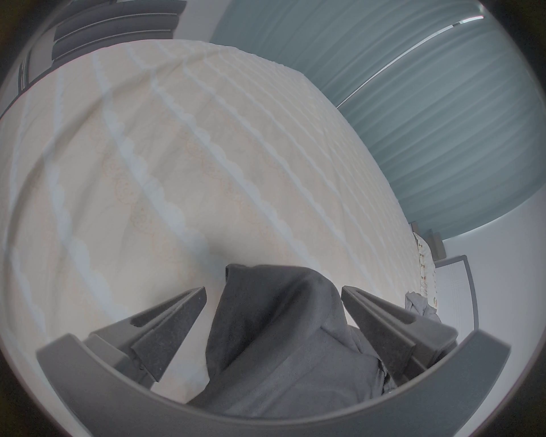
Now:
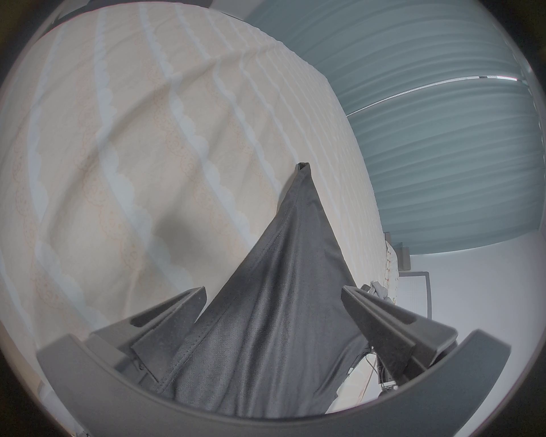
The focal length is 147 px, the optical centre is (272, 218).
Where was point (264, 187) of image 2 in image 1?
[162, 251]
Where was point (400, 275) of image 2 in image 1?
[437, 266]
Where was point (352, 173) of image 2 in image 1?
[355, 168]
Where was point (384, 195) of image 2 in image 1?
[400, 182]
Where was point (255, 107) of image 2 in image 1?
[160, 126]
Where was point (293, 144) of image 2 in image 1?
[233, 156]
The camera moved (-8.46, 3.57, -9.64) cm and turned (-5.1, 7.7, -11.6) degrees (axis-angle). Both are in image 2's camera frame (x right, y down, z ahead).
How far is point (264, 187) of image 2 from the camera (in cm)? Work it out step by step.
Same point in image 1: (162, 251)
Lens distortion: too large to triangulate
Depth ~ 17.7 cm
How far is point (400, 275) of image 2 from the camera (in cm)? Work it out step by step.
Same point in image 1: (437, 266)
Lens distortion: too large to triangulate
Depth ~ 120.8 cm
